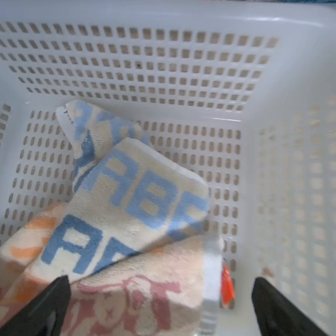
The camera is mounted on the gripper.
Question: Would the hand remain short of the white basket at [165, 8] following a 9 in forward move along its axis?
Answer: No

